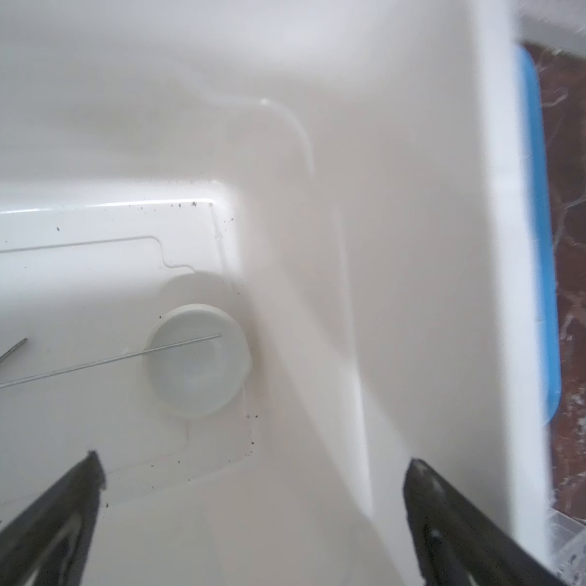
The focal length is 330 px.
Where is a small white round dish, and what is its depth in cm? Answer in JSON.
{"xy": [199, 373], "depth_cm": 22.0}
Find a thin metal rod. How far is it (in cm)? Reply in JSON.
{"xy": [88, 365], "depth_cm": 20.2}
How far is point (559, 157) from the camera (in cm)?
33.8
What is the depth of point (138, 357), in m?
0.210
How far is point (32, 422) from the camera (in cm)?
19.4
